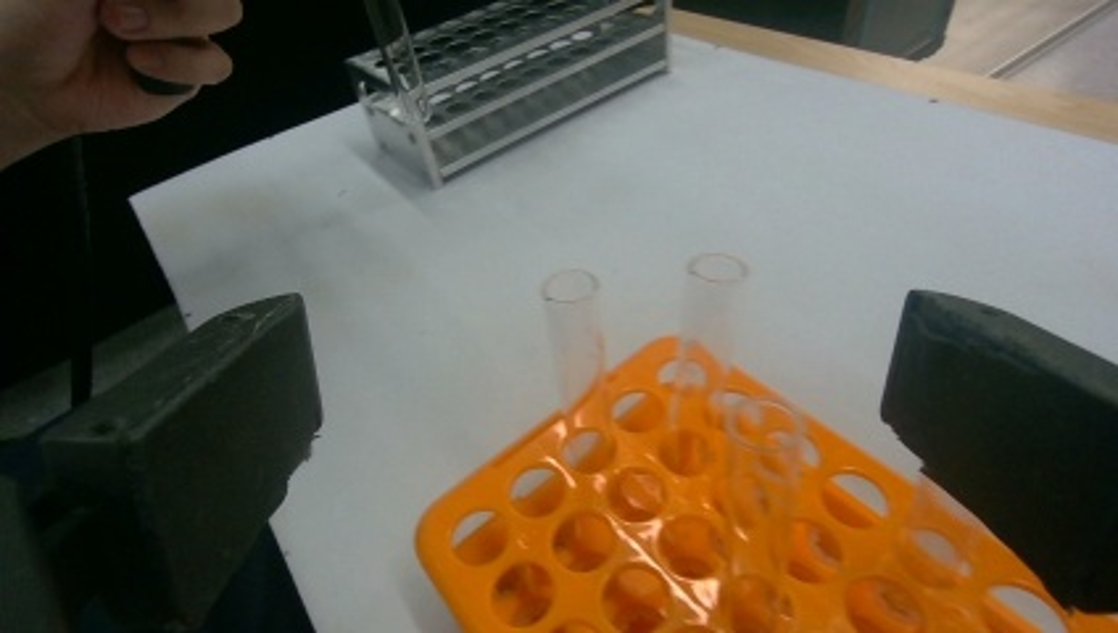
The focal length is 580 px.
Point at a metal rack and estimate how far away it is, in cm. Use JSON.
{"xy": [468, 85], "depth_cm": 39.2}
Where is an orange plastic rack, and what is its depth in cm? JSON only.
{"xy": [568, 544], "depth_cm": 17.3}
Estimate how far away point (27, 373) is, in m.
1.215
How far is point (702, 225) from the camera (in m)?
0.347
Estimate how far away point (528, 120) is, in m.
0.441
